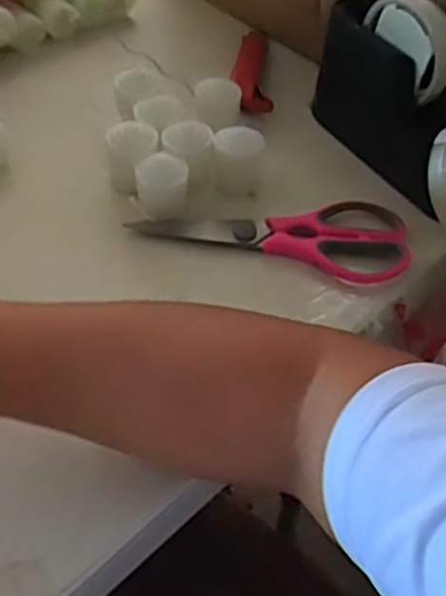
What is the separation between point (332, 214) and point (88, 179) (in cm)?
19.0

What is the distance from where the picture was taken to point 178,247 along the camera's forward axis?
0.52 metres

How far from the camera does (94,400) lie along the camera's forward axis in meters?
0.36

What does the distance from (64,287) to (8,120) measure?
0.610 feet

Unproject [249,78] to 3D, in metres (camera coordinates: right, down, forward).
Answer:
(0.024, -0.195, 0.629)

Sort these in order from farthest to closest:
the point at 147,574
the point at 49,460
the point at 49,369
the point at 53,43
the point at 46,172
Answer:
the point at 53,43, the point at 46,172, the point at 147,574, the point at 49,460, the point at 49,369

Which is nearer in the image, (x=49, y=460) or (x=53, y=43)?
(x=49, y=460)

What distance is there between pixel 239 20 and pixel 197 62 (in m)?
0.08

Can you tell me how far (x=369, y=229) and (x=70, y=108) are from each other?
276 mm

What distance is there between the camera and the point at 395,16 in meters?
0.52

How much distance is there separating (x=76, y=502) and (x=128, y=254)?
0.581 ft

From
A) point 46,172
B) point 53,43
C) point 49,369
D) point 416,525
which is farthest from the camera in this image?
point 53,43

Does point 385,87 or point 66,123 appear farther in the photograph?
point 66,123

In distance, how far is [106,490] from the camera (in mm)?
406

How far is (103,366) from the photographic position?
1.178 ft

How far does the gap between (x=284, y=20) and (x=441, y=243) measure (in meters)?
0.31

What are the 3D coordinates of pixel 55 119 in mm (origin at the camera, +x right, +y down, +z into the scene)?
(-139, -149, 605)

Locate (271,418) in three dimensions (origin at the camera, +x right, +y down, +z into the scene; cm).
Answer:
(2.2, 5.3, 32.8)

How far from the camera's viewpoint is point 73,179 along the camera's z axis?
1.849ft

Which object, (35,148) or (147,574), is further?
(35,148)

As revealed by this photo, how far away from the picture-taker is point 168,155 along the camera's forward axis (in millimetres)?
522

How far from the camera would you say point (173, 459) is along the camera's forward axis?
1.180ft

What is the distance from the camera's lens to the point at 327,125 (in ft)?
2.00
